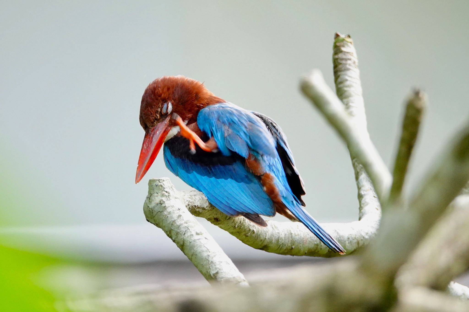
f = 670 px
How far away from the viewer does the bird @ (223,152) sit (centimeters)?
53.2 centimeters
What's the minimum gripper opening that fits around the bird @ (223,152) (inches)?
3.1 inches
